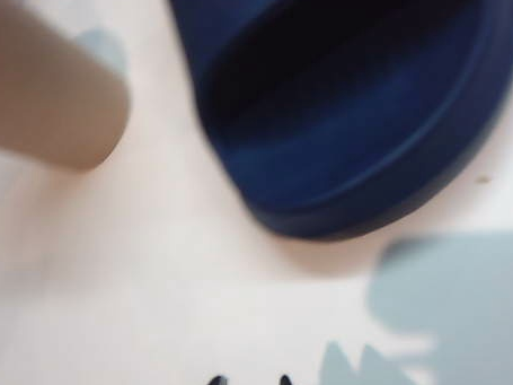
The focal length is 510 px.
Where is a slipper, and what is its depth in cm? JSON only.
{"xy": [352, 43], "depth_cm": 16.5}
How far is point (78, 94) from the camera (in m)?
0.214
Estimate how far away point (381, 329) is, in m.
0.153
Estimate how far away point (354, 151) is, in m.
0.145
